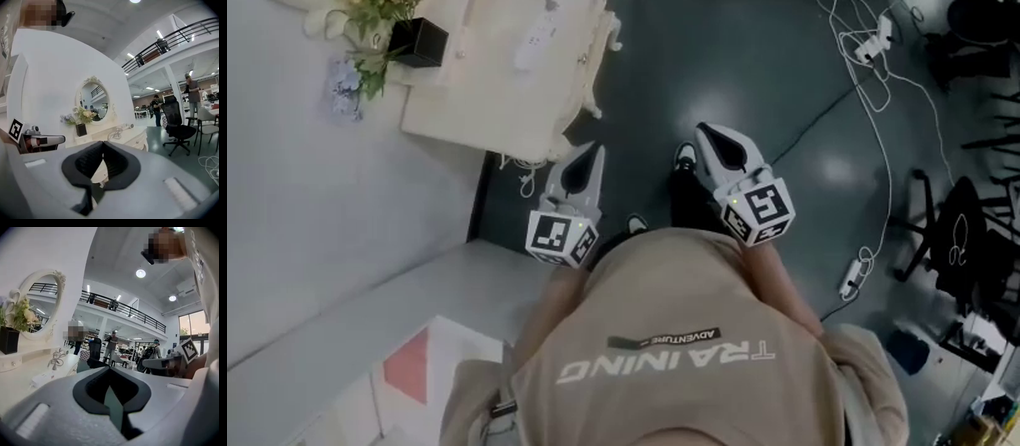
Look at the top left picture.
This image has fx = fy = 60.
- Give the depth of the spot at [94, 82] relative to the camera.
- Its depth is about 93.7 cm.
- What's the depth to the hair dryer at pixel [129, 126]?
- It's 92.9 cm away.
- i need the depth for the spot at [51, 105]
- It's about 59.5 cm away.
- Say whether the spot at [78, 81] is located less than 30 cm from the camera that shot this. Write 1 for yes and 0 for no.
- 0
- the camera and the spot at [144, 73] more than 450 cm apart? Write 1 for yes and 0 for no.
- 0
